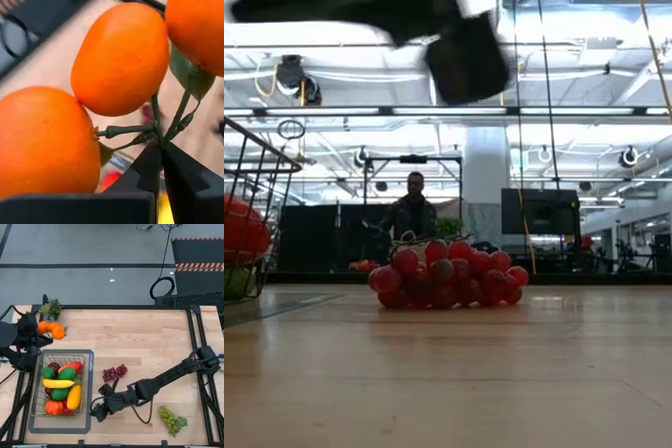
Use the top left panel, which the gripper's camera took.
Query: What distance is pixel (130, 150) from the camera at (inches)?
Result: 20.1 inches.
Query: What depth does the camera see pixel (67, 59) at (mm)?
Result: 623 millimeters.
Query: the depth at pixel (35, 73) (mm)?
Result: 591 millimeters.
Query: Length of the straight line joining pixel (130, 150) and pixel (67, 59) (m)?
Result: 0.328 meters.
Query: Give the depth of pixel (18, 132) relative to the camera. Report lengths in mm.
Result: 81 millimeters.
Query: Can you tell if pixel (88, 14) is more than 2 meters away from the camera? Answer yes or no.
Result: No.
